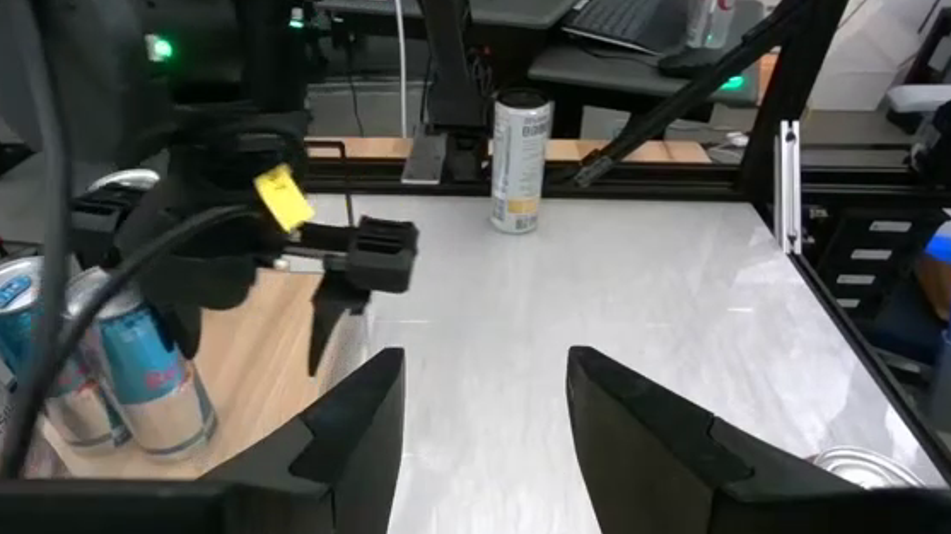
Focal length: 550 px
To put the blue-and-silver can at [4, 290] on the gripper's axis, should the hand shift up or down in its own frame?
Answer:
It's down.
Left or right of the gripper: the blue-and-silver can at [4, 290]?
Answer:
Left, I think.
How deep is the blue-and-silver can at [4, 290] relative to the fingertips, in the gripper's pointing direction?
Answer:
I'd say 0.183m.
